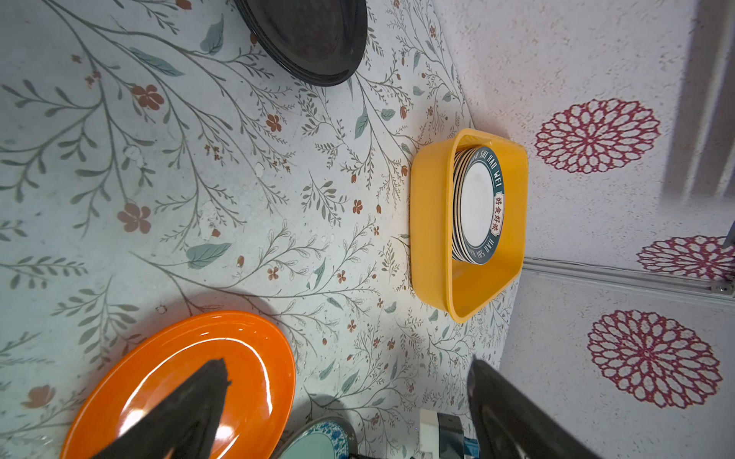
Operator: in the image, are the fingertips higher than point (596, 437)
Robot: yes
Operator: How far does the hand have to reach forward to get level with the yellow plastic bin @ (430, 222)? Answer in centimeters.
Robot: 24.4 cm
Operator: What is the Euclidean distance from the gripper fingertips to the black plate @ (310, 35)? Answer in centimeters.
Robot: 26.8 cm
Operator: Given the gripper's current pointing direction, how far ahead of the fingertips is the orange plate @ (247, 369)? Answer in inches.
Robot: 3.4 in
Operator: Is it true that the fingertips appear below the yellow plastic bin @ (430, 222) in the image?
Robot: yes
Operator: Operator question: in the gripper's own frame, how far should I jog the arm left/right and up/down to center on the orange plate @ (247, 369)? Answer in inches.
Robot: left 3.3 in; down 4.5 in
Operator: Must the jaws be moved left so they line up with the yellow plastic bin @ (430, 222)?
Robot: no
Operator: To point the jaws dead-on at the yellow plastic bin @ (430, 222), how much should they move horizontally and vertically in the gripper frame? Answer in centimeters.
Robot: right 11.5 cm; down 5.9 cm
